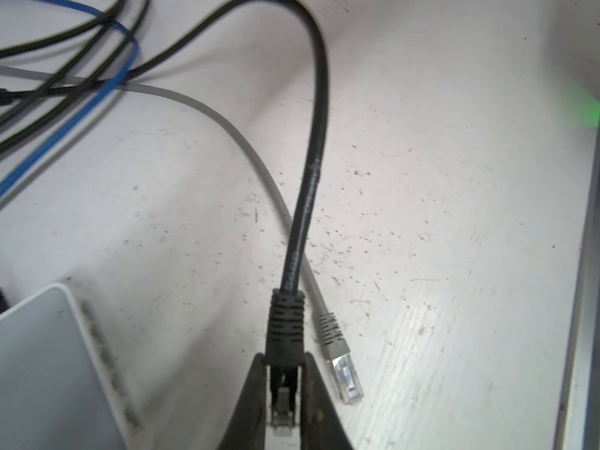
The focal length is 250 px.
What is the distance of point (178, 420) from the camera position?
0.133 m

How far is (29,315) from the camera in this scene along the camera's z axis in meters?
0.126

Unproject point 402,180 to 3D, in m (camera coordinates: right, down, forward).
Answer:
(0.081, -0.033, 0.207)

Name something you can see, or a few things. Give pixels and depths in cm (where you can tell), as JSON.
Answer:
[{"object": "white switch", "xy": [21, 370], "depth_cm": 11.6}, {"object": "counter", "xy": [430, 195], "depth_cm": 20.4}, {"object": "black plug", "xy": [284, 330], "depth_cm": 9.1}, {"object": "black cable", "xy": [312, 156]}, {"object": "grey cable", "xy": [254, 156]}]

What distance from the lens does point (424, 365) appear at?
156 mm

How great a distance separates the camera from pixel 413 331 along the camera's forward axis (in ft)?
0.536

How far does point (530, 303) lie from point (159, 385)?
0.235 meters

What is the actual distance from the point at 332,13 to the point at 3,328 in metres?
0.380

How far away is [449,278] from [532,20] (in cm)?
33.8

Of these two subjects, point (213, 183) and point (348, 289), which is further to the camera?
point (213, 183)

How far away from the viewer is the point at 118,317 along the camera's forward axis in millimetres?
149

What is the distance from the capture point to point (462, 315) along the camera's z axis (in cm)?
17.0

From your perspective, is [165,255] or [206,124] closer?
[165,255]

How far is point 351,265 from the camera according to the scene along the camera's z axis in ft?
0.577

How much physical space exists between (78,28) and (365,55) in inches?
11.40

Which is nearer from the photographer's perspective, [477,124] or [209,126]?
[209,126]

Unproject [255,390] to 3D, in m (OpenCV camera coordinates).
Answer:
(-0.013, 0.045, 0.074)

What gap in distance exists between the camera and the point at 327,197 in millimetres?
195
